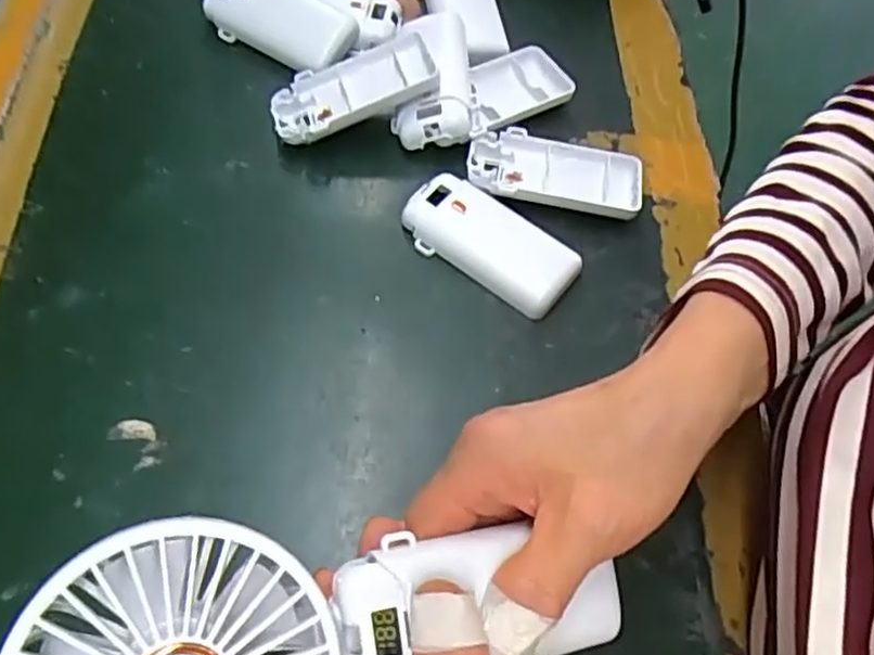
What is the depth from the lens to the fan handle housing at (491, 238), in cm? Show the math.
Opposite edges: (410, 197), (563, 293)
Actual span across the view ≈ 9.5 cm
Span in the image = sqrt((563 - 410)^2 + (293 - 197)^2) = 181 px
Focal length ≈ 720 px
Distance from the camera = focal length * actual span / span in the image = 720 * 9.5 / 181 = 37.8 cm
